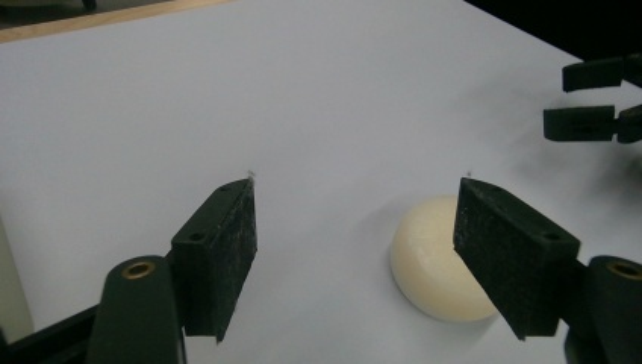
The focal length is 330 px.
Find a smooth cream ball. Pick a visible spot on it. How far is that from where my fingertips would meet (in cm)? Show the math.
Where the fingertips would meet: at (349, 204), depth ≈ 11.4 cm
Smooth cream ball: at (438, 284), depth ≈ 15.9 cm
Forward = object depth - fingertip depth = 15.9 - 11.4 = 4.5 cm
Right of the fingertips ≈ 4.7 cm
Down from the fingertips ≈ 4.2 cm
Total distance = √(forward² + right² + down²) = √(4.5² + 4.7² + 4.2²) = 7.7 cm
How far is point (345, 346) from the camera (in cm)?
16.3
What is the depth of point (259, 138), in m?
0.247
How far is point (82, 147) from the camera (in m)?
0.225
